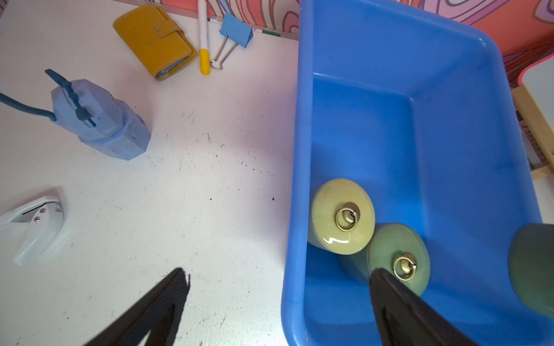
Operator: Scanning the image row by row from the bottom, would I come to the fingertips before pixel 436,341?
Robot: no
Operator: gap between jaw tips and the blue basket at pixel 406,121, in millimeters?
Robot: 403mm
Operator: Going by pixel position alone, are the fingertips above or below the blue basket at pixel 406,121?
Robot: below
